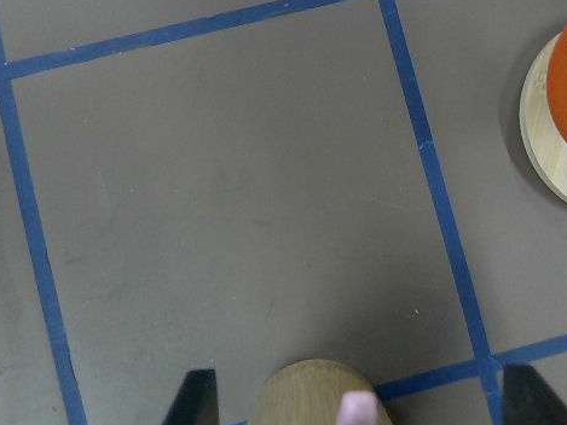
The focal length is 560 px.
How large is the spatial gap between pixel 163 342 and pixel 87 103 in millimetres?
148

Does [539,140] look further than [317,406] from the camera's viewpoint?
Yes

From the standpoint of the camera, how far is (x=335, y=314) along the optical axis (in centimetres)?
33.5

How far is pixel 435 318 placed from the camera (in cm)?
33.3

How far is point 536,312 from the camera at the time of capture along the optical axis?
0.33 m

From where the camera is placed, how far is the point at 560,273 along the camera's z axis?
1.091 feet

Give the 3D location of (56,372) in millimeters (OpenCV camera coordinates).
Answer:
(-131, 92, 337)

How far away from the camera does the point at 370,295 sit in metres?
0.33

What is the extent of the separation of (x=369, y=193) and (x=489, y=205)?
73 millimetres

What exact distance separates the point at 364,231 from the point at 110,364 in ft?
0.55

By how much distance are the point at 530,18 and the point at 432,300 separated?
0.18 m

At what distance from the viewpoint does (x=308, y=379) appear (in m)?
0.30

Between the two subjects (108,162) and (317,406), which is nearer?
(317,406)

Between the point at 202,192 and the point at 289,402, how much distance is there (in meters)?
0.13

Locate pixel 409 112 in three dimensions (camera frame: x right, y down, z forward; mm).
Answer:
(76, -60, 335)

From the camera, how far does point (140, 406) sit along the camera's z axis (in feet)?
1.10

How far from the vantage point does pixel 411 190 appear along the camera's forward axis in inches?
13.17

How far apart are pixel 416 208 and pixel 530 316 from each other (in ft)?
0.31

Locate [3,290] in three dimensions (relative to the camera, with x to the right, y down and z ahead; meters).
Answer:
(-0.163, 0.045, 0.339)

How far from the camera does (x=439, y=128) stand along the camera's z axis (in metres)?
0.34
